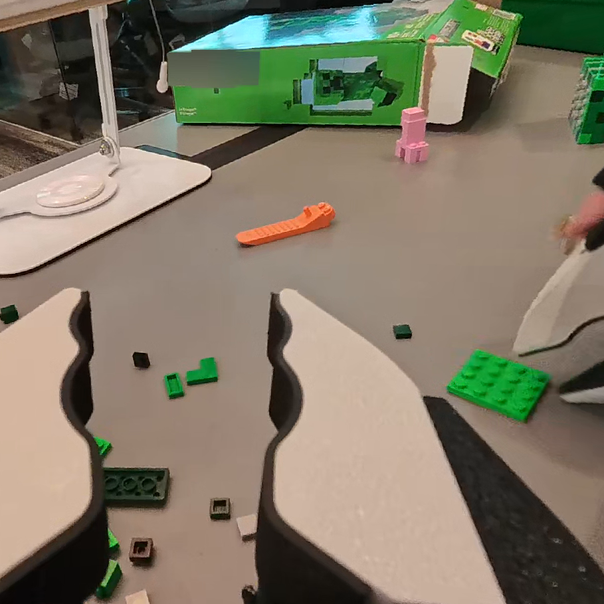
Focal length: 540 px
Query: how far between the surface at 582,88 and the surface at 205,533
(in inches) Format: JSON
Result: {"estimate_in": 18.6}
Query: Estimate how far from the lens the surface at 582,88 is. (in inches) Format: JSON
Result: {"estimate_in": 19.9}
Query: How far off is the surface at 325,583 from whoever took this picture in inches? Format: JSON
Result: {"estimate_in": 2.7}
Query: What's the distance from my viewpoint to the surface at 205,533 in inches? Format: JSON
Result: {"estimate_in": 7.8}
Query: How much further away from here is the surface at 10,255 than the surface at 131,478 in inches? Format: JSON
Result: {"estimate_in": 6.4}
Query: Measure how far the surface at 325,583 and the surface at 10,255 are from each other. (in inches) Format: JSON
Result: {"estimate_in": 15.3}
